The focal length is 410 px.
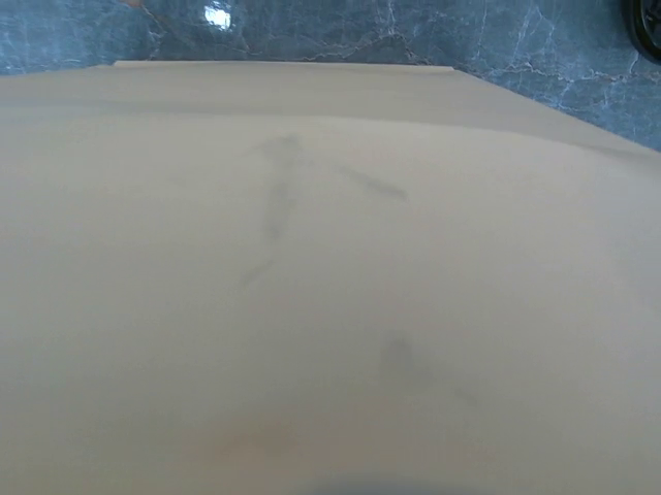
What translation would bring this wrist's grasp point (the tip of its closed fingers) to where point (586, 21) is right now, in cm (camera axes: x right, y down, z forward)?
(15.0, -15.2, 8.1)

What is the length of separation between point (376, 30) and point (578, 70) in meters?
0.125

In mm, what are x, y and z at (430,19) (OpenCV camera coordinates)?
(59, -134, 234)

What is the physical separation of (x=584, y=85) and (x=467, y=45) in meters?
0.077

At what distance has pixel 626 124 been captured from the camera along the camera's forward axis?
0.256 m

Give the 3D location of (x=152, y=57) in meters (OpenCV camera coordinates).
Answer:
(-0.111, -0.121, 0.252)

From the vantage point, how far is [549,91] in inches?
9.80

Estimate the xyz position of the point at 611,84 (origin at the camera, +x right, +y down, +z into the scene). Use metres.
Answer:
(0.174, -0.101, 0.245)

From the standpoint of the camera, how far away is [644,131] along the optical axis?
257 mm

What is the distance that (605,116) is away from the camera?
254 millimetres

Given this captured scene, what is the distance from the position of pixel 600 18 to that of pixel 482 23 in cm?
6.6

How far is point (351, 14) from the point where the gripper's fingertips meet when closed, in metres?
0.181

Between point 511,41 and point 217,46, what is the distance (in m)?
0.178

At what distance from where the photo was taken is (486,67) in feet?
0.802

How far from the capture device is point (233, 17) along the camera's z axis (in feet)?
0.784

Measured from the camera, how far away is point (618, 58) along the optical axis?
9.37 inches

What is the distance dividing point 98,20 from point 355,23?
15.7 centimetres

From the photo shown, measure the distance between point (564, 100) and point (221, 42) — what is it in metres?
0.216

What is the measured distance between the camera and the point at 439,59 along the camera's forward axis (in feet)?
0.798

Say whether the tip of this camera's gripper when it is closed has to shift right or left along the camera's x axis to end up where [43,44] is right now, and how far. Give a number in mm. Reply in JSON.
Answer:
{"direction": "left", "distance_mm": 178}

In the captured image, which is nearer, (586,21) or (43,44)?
(586,21)

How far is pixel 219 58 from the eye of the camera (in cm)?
24.9
